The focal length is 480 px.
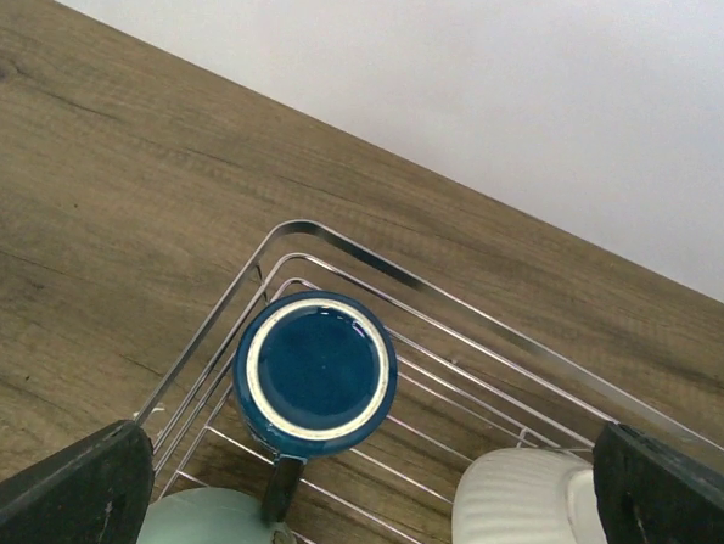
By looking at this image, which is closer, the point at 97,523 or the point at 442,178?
the point at 97,523

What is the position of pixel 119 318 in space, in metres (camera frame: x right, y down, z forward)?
(-0.169, 0.032, 0.330)

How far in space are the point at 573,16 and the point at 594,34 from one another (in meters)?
0.02

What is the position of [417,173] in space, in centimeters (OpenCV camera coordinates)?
(5.2, -9.1, 44.2)

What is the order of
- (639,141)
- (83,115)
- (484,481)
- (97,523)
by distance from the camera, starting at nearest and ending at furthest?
1. (97,523)
2. (484,481)
3. (639,141)
4. (83,115)

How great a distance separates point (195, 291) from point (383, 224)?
0.16m

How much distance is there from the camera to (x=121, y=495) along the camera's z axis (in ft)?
0.27

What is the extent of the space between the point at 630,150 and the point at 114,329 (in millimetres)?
398

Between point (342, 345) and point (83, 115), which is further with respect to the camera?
point (83, 115)

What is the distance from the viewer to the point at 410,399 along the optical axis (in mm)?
354

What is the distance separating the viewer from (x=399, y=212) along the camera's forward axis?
1.376ft

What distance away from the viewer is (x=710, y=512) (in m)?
0.06

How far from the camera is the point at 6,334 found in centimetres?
30.9

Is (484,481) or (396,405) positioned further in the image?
(396,405)

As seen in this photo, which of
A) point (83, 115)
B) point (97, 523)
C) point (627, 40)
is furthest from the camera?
point (83, 115)

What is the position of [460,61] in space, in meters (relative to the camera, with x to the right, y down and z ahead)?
(0.071, -0.152, 0.344)

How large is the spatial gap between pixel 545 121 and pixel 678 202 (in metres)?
0.13

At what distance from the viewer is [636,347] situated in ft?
1.38

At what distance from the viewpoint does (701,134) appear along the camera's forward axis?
326 millimetres

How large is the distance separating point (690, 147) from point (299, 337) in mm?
310

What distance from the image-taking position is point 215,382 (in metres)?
0.29

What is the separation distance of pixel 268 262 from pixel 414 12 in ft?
0.68

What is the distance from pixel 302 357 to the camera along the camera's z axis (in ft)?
0.77
